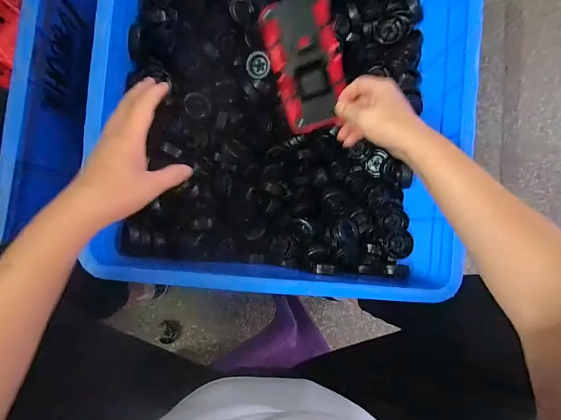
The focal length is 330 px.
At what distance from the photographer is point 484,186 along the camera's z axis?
1.064 ft

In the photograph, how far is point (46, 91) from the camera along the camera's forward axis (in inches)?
17.34

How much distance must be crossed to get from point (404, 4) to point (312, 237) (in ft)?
1.368

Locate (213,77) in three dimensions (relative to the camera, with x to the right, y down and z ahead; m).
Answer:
(-0.110, -0.214, 0.522)

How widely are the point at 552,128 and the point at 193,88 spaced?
3.022 feet

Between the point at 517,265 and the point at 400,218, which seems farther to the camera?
the point at 400,218

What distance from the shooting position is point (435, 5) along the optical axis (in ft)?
1.778

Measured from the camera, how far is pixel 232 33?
1.791 feet

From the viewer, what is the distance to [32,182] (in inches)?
16.65

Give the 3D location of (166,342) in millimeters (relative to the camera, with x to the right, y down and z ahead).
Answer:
(-263, 303, 727)

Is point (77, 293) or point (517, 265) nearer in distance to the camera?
point (517, 265)

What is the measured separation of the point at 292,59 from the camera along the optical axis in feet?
1.349

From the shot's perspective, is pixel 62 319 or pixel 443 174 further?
pixel 62 319

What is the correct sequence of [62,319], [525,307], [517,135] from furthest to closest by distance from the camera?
[517,135] > [62,319] > [525,307]

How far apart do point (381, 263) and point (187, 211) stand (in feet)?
1.022

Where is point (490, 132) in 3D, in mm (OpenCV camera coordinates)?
(526, -196, 868)

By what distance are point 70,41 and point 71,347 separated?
1.505ft

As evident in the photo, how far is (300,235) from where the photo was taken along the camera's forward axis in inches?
20.80

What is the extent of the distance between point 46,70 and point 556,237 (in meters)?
0.618

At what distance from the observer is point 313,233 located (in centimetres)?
52.7

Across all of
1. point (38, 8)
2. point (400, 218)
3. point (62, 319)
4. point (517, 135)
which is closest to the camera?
point (38, 8)

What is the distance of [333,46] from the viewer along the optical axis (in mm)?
410

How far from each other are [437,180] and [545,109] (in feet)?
2.585
